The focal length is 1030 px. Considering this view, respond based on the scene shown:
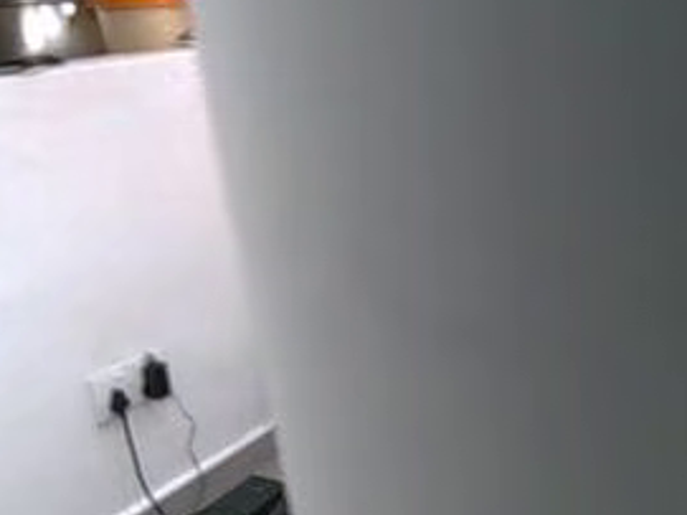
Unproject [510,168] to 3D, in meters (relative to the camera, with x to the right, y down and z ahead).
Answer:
(0.007, -0.004, 0.044)

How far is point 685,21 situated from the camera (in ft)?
0.134

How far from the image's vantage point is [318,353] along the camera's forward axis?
5.3cm

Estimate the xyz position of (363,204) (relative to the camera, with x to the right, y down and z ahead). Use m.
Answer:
(0.001, -0.002, 0.048)

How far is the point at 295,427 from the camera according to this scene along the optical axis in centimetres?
5.6

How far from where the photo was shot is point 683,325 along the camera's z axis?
0.044m

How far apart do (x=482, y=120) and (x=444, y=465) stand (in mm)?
16

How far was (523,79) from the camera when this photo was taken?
4.3 centimetres

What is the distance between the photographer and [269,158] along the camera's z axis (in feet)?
0.166

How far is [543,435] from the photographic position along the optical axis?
47 millimetres

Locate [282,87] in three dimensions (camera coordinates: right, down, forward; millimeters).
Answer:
(-3, -8, 49)

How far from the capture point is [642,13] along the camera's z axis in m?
0.041

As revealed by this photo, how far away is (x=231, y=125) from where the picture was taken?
52 millimetres

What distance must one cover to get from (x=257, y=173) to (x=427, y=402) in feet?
0.045
